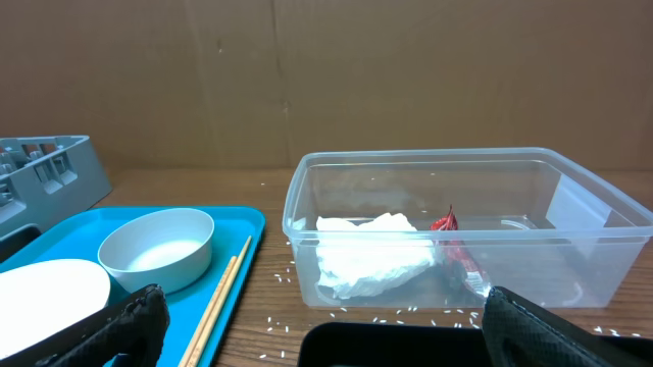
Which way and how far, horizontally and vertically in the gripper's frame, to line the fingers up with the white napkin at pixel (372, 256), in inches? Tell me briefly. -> Shift 1.7 in right and 4.3 in down.
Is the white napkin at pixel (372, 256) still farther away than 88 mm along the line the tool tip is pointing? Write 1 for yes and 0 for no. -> 1
